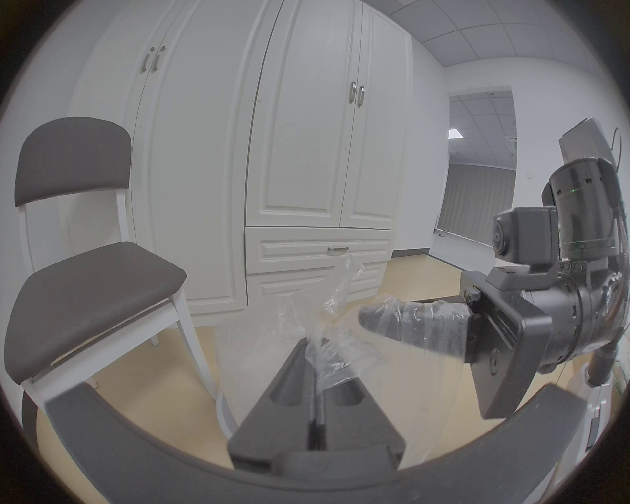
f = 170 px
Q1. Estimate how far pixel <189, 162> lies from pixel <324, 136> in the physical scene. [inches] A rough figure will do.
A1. About 19 in

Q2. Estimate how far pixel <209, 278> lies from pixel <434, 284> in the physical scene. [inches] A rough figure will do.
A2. About 65 in

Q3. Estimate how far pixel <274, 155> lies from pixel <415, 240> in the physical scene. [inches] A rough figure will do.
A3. About 81 in

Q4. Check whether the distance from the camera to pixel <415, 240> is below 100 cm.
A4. No

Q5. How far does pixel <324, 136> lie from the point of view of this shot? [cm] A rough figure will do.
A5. About 58 cm

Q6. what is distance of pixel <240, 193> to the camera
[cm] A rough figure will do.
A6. About 53 cm

